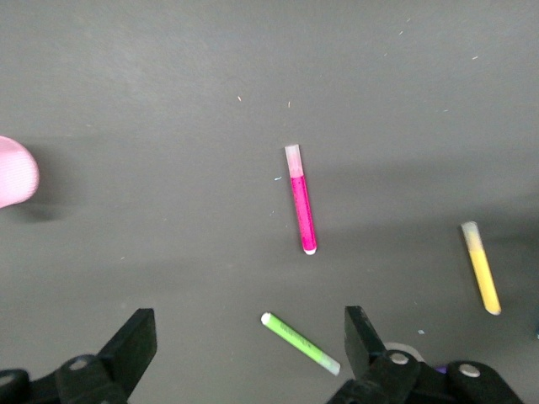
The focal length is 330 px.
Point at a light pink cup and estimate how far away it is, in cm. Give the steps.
Location: (19, 172)
Endpoints: (19, 144), (19, 202)
Size in pixels = 202 − 144 = 58 px
Physical size ≈ 6.6 cm
Distance = focal length × physical size ÷ size in pixels = 330 × 6.6 ÷ 58 = 37.6 cm
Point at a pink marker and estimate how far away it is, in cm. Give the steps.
Location: (292, 151)
Endpoints: (291, 146), (311, 254)
Size in pixels = √((311 − 291)² + (254 − 146)²) = 110 px
Physical size ≈ 13.2 cm
Distance = focal length × physical size ÷ size in pixels = 330 × 13.2 ÷ 110 = 39.6 cm
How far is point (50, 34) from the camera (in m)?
0.34
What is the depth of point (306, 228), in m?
0.39
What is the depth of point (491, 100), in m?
0.35
